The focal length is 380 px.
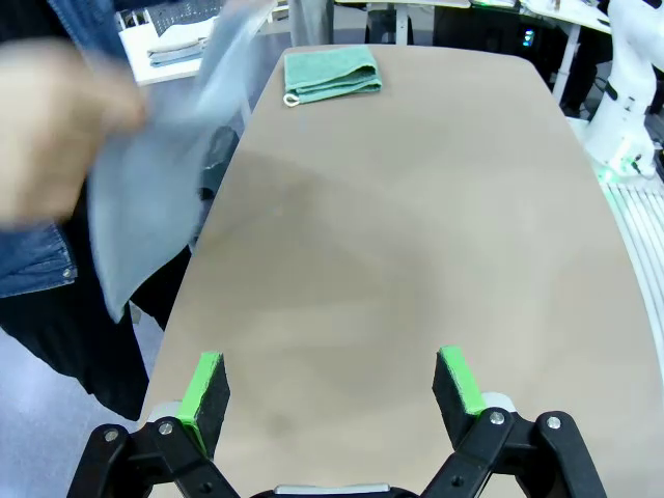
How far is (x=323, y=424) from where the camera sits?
333 mm

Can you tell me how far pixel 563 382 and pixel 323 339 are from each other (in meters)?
0.264

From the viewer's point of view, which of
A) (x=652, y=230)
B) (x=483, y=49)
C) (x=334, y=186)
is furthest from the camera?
(x=483, y=49)

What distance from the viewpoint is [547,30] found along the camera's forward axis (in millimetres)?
1968

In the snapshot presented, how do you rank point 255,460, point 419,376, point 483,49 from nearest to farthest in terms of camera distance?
point 255,460, point 419,376, point 483,49

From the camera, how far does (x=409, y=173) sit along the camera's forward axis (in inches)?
20.45

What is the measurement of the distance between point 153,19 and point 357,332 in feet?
3.877

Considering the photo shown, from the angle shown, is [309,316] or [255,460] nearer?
[255,460]

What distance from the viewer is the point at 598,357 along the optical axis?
33.8cm

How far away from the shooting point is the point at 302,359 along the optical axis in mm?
374

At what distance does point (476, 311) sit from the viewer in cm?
38.9

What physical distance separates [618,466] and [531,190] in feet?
1.270

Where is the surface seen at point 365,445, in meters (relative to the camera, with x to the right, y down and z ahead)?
(0.032, 0.176, 0.319)

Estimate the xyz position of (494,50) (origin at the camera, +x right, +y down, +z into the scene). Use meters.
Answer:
(0.828, -1.042, 1.585)

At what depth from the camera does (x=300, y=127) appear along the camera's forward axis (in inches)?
23.93

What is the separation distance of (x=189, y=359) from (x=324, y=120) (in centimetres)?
43.9

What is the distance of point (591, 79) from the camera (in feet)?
5.564

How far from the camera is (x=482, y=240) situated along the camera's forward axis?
1.455 feet

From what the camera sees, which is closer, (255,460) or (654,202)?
(255,460)

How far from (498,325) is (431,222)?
0.157 meters

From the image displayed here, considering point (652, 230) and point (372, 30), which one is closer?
point (652, 230)

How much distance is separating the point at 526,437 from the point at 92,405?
161.0 cm

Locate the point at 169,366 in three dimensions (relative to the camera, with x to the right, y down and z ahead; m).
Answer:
(-0.178, 0.122, 0.378)
